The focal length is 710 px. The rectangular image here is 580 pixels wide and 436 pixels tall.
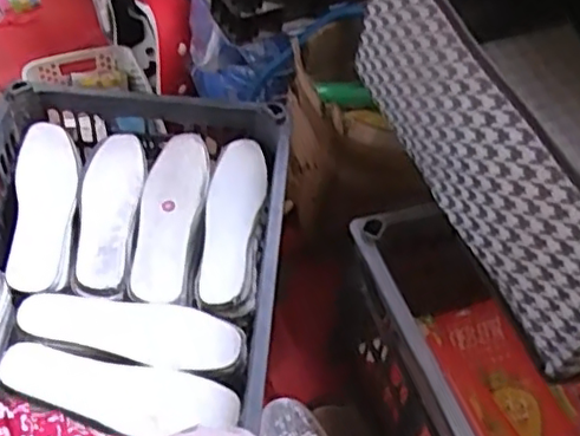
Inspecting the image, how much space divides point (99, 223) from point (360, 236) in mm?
282

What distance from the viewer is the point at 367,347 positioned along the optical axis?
83.2cm

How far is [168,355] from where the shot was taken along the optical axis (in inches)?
26.40

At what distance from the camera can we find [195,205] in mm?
810

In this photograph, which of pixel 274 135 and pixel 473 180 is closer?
pixel 473 180

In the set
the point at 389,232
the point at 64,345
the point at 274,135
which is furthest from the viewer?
the point at 274,135

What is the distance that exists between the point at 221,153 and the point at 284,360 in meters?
0.281

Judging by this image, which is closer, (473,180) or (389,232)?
(473,180)

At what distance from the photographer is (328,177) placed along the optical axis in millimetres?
891

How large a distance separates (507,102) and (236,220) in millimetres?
306

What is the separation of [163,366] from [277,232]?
0.173 meters

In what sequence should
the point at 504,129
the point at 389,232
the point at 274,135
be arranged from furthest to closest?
the point at 274,135 → the point at 389,232 → the point at 504,129

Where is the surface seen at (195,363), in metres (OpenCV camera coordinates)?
(-0.090, 0.139, 0.669)

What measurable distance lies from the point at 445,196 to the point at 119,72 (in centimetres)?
68.4

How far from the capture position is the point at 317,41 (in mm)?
921

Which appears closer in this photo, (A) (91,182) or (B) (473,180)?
(B) (473,180)

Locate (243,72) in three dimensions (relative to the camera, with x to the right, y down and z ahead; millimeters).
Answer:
(-67, -204, 1003)

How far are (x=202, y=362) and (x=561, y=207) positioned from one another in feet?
1.092

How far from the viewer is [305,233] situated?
0.970 m

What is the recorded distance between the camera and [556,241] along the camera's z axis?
1.903 feet

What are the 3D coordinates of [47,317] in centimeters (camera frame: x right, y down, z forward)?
(-24.4, 10.1, 68.7)

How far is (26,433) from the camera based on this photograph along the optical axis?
0.284 m

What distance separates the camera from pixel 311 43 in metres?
0.915
